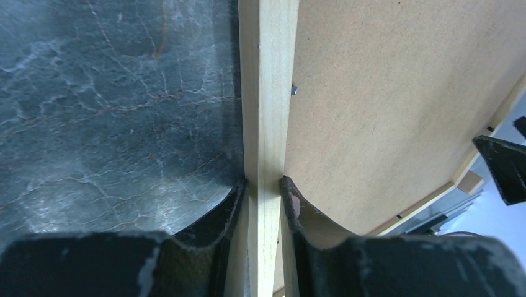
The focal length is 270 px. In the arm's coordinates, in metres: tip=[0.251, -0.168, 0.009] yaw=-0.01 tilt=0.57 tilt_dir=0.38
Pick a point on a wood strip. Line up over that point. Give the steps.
Wood strip: pixel (267, 15)
Where the gripper would land: (259, 176)
Gap right in the image ≈ -0.002 m
Gap up in the image ≈ 0.087 m
Image right, in the arm's axes = (cos(yaw), sin(yaw)) = (cos(-0.01), sin(-0.01)) = (1.000, -0.010)
Image up, in the arm's axes = (-sin(yaw), cos(yaw)) = (0.010, 1.000)
Move = gap right × image right + gap up × image up = -0.002 × (1.000, -0.010) + 0.087 × (0.010, 1.000) = (-0.001, 0.087) m
Target = tip + move = (0.251, -0.168) + (-0.001, 0.087) = (0.250, -0.081) m
Distance to move = √((-0.001)² + 0.087²) = 0.087 m
Lined up before the move (within 0.02 m)? 0.087 ≥ 0.02, so no
